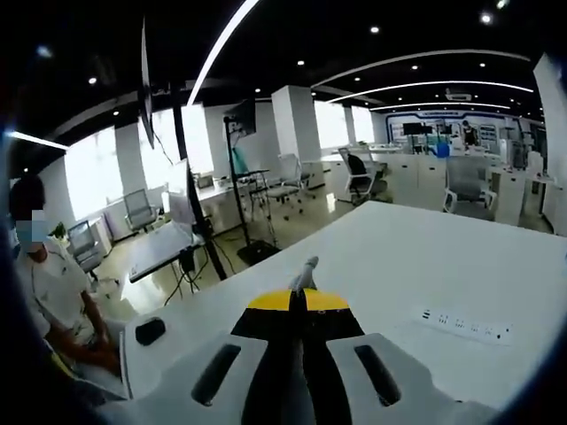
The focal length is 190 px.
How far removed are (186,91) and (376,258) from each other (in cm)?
451.0

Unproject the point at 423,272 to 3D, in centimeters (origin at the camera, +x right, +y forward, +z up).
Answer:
(34.3, 38.3, -17.1)

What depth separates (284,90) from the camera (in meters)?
3.806

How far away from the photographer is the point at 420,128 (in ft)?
13.435

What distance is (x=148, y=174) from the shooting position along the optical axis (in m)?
3.366

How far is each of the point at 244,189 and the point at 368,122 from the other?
188.47 inches

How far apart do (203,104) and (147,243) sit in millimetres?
4577

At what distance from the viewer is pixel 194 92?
285.5cm

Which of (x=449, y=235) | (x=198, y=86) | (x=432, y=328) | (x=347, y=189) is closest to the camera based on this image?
(x=432, y=328)

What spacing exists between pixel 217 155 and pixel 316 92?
10.610 ft

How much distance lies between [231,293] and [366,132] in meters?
5.838

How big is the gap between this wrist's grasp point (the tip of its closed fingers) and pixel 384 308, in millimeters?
313

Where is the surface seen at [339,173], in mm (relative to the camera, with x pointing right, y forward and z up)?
(817, 3184, 593)

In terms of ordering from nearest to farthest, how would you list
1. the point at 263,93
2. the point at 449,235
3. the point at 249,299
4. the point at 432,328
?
the point at 432,328 < the point at 249,299 < the point at 449,235 < the point at 263,93

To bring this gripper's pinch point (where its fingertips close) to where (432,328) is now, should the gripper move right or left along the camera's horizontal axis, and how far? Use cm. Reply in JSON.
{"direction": "right", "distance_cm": 26.0}

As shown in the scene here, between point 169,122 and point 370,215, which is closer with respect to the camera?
point 370,215

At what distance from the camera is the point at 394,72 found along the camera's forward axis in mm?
3110

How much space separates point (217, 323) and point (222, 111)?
493.7cm

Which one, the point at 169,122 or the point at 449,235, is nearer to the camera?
the point at 449,235

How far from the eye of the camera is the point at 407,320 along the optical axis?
0.273 metres

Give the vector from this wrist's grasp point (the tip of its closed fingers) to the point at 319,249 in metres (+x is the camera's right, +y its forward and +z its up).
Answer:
(0.076, 0.478, -0.084)

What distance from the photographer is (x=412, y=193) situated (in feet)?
7.020

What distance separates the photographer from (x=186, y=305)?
0.400m

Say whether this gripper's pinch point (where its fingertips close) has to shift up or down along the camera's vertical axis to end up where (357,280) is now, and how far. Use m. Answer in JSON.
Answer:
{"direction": "down", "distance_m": 0.130}

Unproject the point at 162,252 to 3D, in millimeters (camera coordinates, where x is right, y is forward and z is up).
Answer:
(-401, 464, -141)

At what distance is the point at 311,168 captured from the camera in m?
4.085

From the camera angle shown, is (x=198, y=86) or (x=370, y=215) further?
(x=198, y=86)
